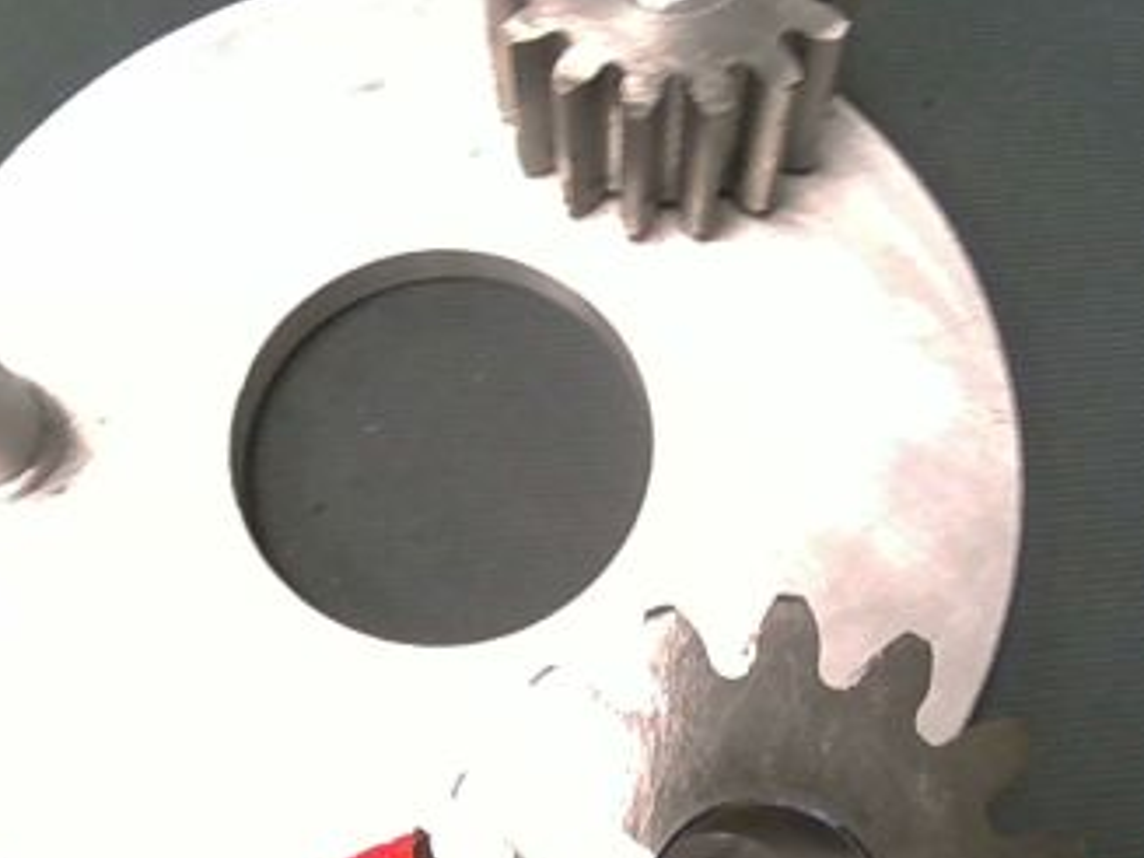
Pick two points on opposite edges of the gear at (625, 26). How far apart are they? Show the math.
Physical size ≈ 3.7 cm
Edge pixels: (491, 26), (848, 26)
Size in the image = 848 - 491 = 357 px
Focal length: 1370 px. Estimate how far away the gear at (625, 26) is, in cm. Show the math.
Depth = focal length * physical size / size in the image = 1370 * 3.7 / 357 = 14.2 cm
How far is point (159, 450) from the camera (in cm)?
15.6
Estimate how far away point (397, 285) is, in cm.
17.0
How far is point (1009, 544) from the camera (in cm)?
15.6
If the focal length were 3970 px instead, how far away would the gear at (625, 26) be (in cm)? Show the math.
Depth = focal length * physical size / size in the image = 3970 * 3.7 / 357 = 41.1 cm
